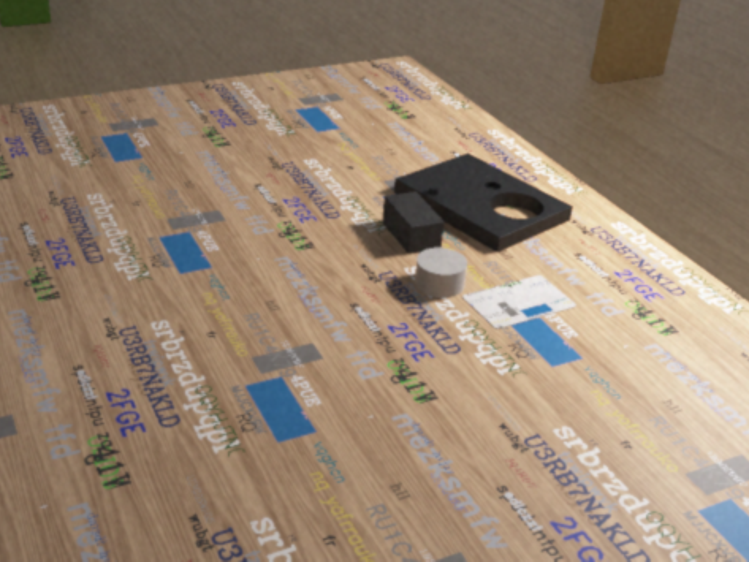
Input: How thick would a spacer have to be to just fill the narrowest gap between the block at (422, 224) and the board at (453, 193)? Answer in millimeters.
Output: 20 millimetres
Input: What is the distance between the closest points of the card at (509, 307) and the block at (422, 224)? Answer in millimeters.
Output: 76 millimetres
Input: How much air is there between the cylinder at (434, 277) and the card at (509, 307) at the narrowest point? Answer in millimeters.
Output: 5 millimetres
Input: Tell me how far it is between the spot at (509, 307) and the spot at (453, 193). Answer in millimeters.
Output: 181 millimetres
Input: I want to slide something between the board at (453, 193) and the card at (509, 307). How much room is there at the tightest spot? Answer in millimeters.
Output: 49 millimetres
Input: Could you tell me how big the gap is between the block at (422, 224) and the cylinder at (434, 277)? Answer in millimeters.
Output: 31 millimetres
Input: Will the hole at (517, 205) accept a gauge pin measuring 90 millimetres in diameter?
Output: No
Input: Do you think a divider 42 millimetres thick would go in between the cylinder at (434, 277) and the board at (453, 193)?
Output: Yes
